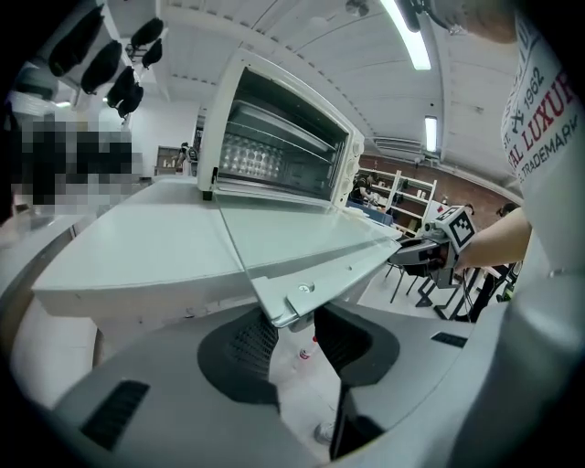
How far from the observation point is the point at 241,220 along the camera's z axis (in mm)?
158

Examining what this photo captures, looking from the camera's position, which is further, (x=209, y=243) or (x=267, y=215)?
(x=267, y=215)

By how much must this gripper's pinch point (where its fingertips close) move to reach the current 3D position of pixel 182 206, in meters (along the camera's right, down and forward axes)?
(-0.171, -0.093, 0.060)

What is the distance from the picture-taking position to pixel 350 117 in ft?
8.032

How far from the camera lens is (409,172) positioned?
9.603ft

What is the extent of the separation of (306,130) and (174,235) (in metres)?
0.358

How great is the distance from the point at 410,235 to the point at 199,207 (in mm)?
4122

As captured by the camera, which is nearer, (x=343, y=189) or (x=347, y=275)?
(x=347, y=275)

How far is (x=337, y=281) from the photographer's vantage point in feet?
0.360

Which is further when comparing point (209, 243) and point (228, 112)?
point (228, 112)

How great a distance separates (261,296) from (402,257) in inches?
10.19

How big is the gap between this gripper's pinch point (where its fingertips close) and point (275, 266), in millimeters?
34

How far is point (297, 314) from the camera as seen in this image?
0.081 metres

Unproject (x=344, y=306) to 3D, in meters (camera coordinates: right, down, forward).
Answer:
(0.035, 0.051, 0.085)

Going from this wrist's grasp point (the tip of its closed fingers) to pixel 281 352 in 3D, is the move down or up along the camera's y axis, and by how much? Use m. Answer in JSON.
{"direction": "down", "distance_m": 0.598}

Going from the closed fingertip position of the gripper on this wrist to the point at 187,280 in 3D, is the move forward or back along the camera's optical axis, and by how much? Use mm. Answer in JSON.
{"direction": "back", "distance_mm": 31}

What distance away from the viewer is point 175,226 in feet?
0.406

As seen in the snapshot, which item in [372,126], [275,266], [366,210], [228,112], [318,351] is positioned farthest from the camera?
[372,126]

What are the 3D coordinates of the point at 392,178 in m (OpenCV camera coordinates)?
(2.705, -1.470, 3.131)

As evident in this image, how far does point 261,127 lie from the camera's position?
26.0 centimetres

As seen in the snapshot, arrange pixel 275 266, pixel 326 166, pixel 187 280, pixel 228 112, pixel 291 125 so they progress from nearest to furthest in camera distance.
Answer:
pixel 187 280 < pixel 275 266 < pixel 228 112 < pixel 291 125 < pixel 326 166

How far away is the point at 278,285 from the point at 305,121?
1.241 feet

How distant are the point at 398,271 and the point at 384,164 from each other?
317.7 cm

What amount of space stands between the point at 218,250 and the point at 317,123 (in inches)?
14.88

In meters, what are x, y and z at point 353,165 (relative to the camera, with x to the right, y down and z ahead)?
(0.185, -0.206, 0.380)

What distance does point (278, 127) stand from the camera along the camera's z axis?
10.35 inches

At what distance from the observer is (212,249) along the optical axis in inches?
4.41
